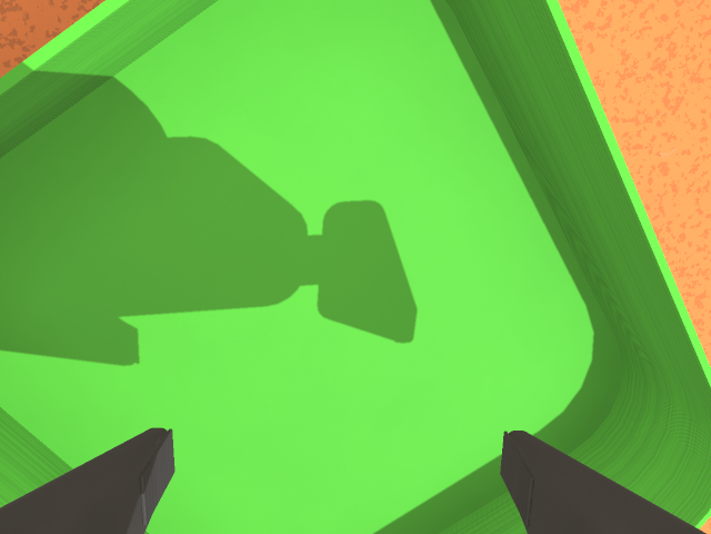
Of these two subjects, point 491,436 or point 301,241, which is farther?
point 491,436

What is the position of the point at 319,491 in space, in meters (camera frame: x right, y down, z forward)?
(-0.015, 0.093, 0.213)

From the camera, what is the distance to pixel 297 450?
0.670 ft

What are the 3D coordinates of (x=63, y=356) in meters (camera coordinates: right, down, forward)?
(-0.101, 0.031, 0.177)

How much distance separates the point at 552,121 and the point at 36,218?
0.158 m

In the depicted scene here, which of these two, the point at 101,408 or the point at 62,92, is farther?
the point at 101,408

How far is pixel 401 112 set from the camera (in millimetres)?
166

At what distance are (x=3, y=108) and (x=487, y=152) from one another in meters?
0.137

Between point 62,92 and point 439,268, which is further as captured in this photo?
point 439,268

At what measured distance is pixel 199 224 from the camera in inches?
6.64

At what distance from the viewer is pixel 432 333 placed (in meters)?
0.195

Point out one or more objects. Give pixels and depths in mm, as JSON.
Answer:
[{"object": "bin", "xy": [334, 266], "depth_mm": 180}]

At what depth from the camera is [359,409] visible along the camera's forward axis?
7.95 inches

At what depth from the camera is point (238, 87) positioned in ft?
0.513

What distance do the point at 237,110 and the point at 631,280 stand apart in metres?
0.133

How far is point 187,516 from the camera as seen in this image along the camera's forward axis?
0.680ft

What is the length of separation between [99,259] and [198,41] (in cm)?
7.6

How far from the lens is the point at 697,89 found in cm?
18.1
